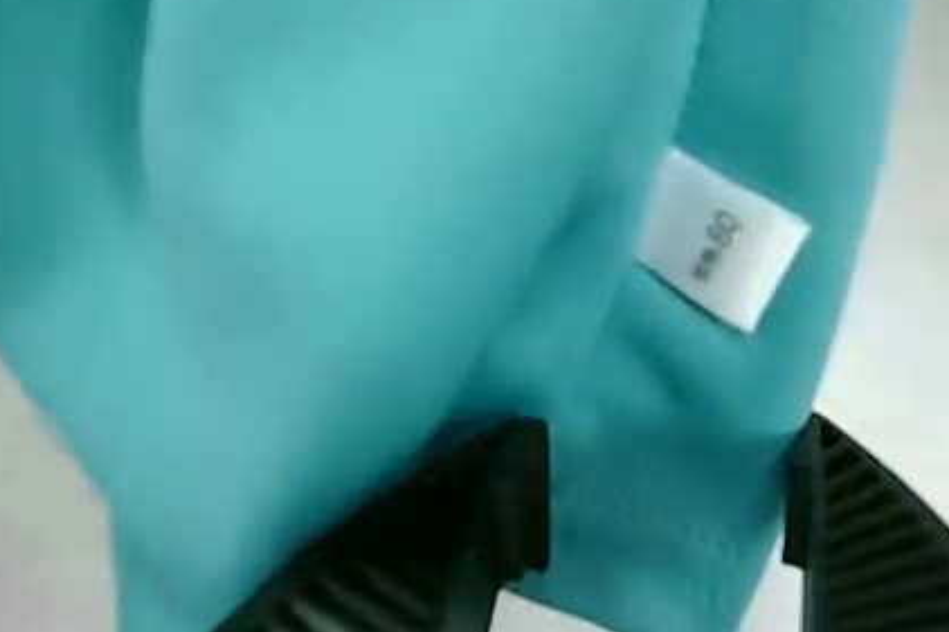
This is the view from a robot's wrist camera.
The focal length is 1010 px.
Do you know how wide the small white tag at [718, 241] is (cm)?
2.0
